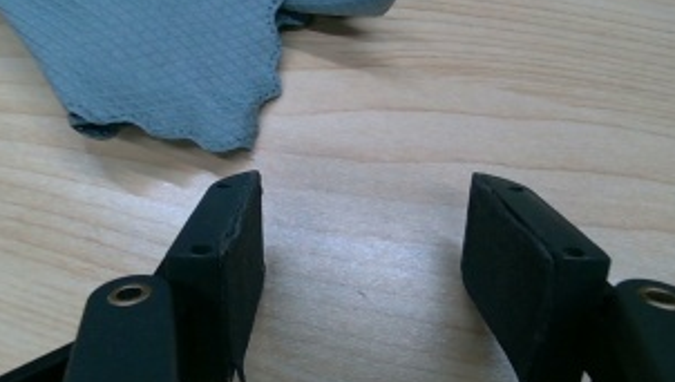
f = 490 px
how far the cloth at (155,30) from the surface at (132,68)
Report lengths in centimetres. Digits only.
1.3

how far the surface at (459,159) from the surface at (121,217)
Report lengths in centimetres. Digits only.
8.4

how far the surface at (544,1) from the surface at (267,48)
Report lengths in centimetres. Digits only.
9.1

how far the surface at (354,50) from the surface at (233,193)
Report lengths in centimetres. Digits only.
7.6

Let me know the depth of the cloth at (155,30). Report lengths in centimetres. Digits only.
12.7

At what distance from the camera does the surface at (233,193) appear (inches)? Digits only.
3.3

